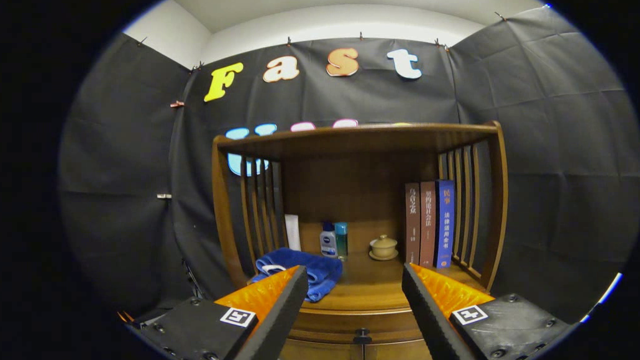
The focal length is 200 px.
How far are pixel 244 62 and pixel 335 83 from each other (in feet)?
2.367

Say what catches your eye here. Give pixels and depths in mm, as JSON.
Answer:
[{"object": "lidded pot", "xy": [383, 247], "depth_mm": 532}, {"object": "wooden countertop", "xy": [362, 292], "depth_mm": 381}, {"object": "cabinet", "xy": [359, 214], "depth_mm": 651}, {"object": "blue towel", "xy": [327, 268], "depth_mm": 435}]

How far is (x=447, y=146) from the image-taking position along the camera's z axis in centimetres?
44.1

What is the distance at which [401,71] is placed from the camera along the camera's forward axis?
99.6 cm

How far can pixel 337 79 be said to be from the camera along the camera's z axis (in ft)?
3.415

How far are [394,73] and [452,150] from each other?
0.823 meters

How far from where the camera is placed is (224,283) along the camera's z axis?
107.8 cm

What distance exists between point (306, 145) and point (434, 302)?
391mm

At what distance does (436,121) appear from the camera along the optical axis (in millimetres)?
948

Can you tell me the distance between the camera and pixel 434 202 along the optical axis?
449 millimetres

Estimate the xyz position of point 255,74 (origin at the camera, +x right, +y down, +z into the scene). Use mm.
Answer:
(-455, -775, 1112)

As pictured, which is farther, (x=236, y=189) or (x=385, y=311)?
(x=236, y=189)

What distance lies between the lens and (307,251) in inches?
27.01

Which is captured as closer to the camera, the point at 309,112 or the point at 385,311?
the point at 385,311

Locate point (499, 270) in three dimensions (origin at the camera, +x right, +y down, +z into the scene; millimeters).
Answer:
(862, 523, 601)

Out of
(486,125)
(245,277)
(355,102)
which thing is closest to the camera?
(486,125)

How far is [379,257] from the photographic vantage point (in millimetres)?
540

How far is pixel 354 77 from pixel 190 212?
53.19 inches
